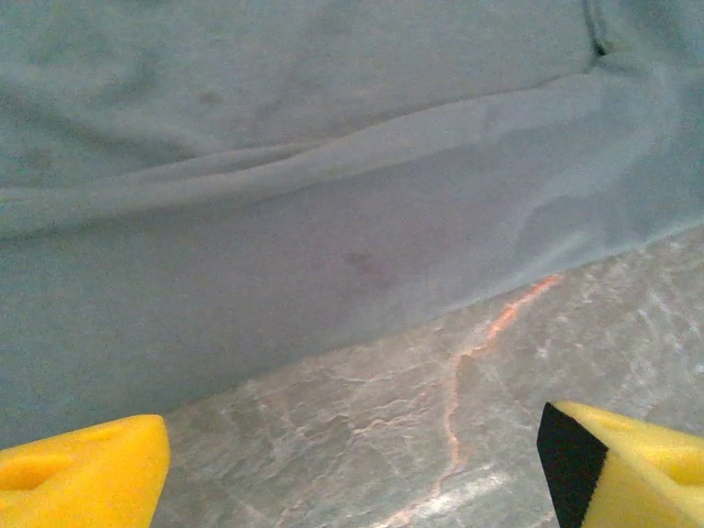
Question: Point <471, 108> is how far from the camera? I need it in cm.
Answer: 21.7 cm

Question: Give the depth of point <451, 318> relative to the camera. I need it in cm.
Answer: 19.3 cm

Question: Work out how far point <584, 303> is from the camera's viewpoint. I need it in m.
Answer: 0.214 m

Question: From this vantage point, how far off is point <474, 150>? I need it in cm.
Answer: 21.3 cm

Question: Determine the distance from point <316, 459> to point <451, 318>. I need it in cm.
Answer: 8.2 cm

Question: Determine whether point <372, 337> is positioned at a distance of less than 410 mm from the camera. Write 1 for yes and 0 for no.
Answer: 1

